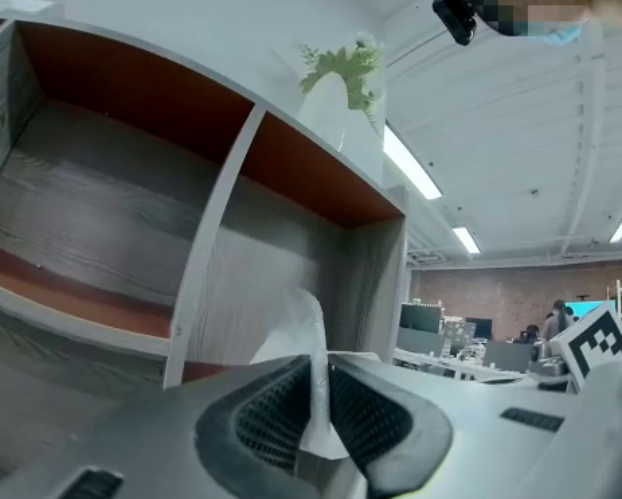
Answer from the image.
Going straight from the upright divider seen at column 215, row 265 to the surface at column 480, row 367 covers 87.4 inches.
The surface at column 433, row 241 sits 154.7 inches from the camera.
In this image, the depth of the surface at column 333, row 80 is roughly 10.9 inches.
Seen from the camera, the upright divider seen at column 215, row 265 lies at a depth of 9.7 inches.
From where the picture was taken, the surface at column 331, row 242 is about 14.4 inches away.
The surface at column 489, row 221 sits 106.3 inches from the camera.
